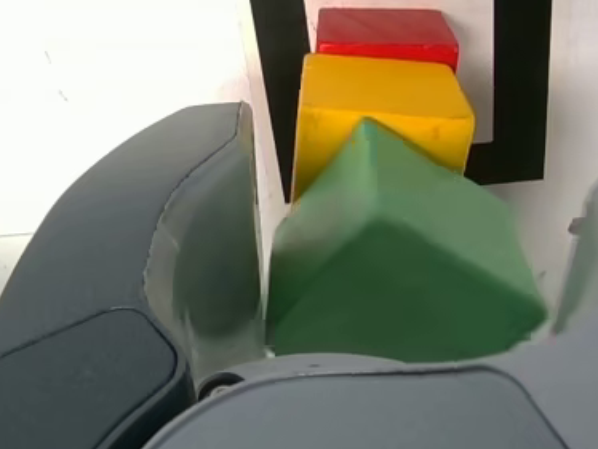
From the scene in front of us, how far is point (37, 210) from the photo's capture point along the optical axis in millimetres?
257

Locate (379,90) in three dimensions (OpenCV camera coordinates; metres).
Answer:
(0.020, -0.034, 0.158)

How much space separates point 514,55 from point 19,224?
207 mm

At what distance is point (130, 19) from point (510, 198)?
15.7 cm

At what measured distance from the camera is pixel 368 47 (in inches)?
6.91

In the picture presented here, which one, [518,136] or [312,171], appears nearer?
[312,171]

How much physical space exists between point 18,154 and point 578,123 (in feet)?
0.699

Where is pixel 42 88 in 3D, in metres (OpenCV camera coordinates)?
(-0.097, -0.051, 0.226)

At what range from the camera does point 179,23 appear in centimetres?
21.1

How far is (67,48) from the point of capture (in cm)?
21.7

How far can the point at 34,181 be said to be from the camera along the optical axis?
0.817 feet

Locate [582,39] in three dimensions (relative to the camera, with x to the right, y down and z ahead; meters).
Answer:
(0.094, -0.062, 0.211)

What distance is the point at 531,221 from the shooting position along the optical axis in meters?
0.251

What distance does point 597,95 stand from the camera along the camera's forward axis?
22.1cm

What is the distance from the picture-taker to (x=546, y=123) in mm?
228

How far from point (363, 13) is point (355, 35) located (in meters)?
0.024

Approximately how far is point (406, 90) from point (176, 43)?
9.5 cm

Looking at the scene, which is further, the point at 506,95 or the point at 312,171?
the point at 506,95

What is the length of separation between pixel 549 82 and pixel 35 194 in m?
0.202

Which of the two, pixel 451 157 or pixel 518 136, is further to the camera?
pixel 518 136

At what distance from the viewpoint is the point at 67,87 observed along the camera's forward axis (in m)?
0.225
